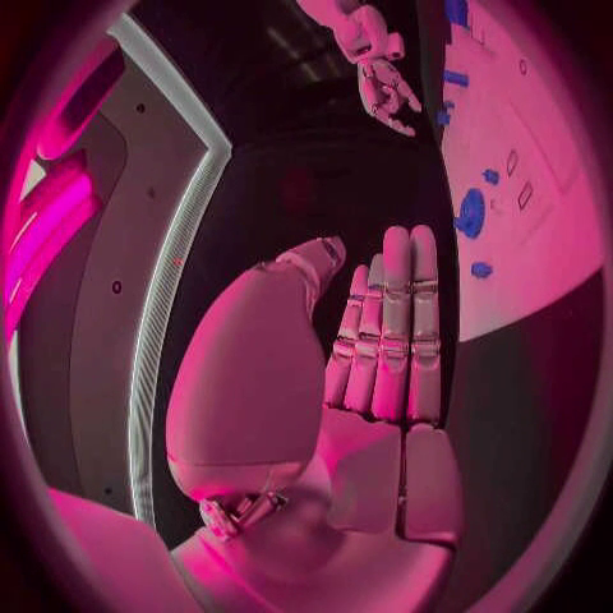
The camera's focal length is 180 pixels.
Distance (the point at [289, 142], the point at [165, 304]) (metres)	1.363
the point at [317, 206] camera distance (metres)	0.846
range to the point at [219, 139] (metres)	1.299
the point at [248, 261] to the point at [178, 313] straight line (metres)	0.718
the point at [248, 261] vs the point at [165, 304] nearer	point at [248, 261]
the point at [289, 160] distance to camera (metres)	1.026
